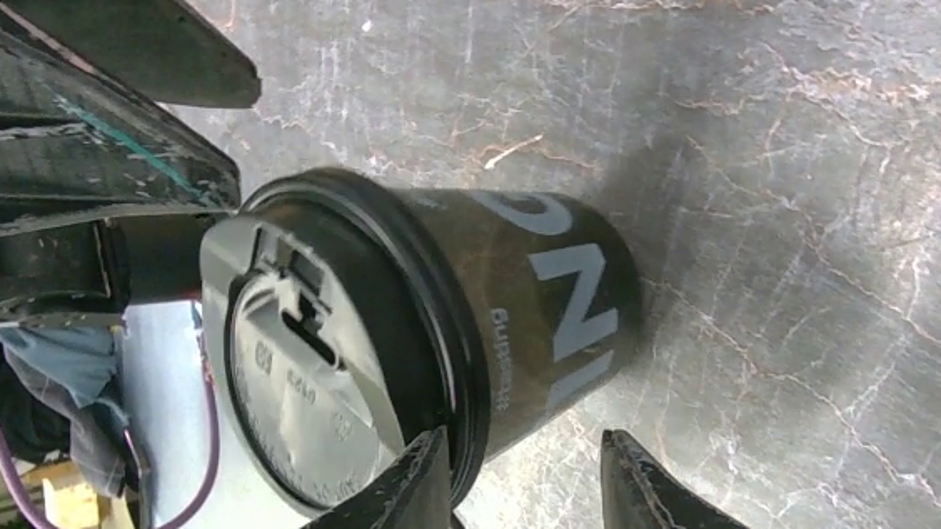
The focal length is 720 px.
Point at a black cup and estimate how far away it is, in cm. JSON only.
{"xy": [419, 309], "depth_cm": 15.0}
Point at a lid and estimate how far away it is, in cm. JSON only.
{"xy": [316, 336], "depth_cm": 15.8}
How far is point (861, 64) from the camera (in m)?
0.165
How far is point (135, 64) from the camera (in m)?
0.201
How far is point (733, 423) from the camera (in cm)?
20.8
